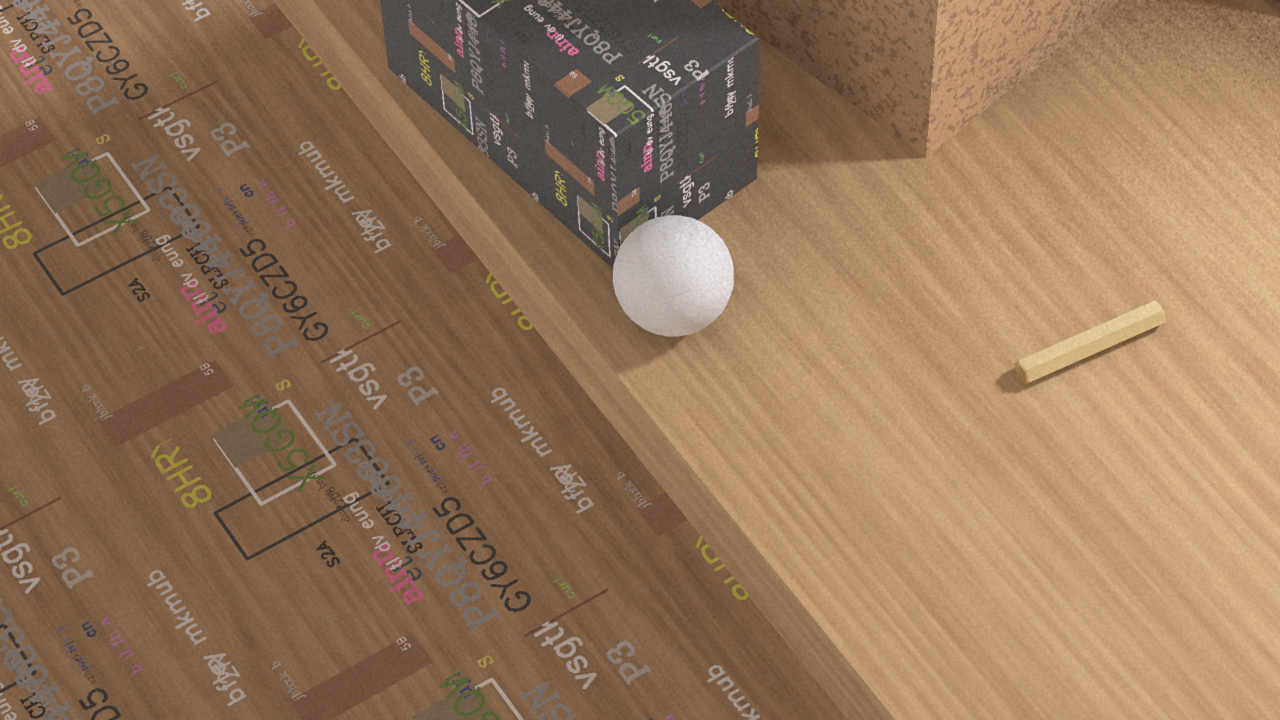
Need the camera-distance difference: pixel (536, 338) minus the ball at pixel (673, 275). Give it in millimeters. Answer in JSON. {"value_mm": 987}
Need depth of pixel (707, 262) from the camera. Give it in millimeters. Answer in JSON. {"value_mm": 1077}
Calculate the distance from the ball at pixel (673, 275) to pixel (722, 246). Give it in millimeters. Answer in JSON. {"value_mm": 23}
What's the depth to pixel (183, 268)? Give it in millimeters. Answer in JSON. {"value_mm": 2099}
